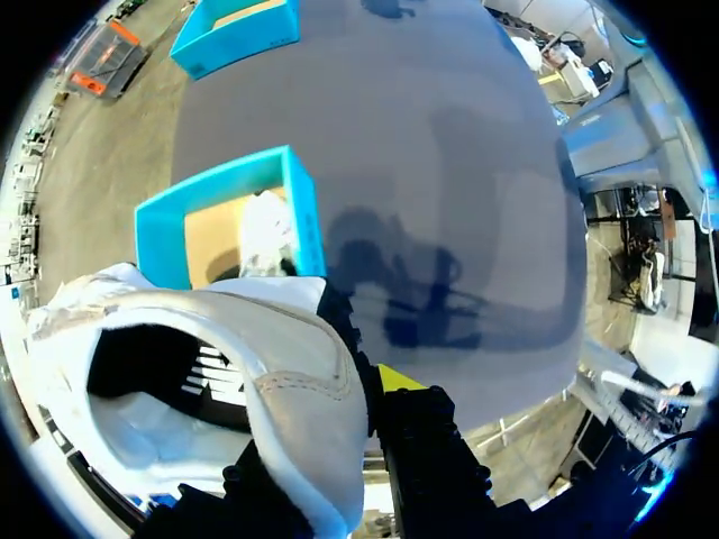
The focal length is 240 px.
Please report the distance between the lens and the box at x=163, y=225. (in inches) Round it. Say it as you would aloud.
thirteen inches
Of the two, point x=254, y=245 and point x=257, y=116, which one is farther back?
point x=257, y=116
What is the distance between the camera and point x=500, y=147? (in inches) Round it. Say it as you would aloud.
fifteen inches
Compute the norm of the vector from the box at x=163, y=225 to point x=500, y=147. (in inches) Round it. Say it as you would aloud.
twenty-seven inches
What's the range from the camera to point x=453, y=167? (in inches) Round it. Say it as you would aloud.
fifteen inches
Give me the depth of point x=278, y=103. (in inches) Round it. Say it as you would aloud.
fifteen inches
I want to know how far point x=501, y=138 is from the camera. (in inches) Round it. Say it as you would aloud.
fifteen inches
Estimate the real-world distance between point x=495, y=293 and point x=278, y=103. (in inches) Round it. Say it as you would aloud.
twenty-three inches
